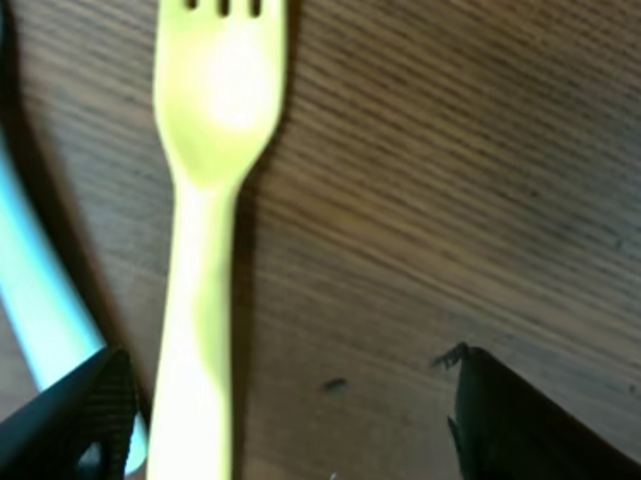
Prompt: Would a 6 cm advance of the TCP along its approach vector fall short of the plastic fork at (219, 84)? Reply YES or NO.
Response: NO.

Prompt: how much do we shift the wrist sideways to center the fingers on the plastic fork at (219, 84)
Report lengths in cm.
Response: Left by 1.5 cm.

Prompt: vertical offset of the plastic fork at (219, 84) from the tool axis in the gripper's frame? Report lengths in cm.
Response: Up by 4.0 cm.

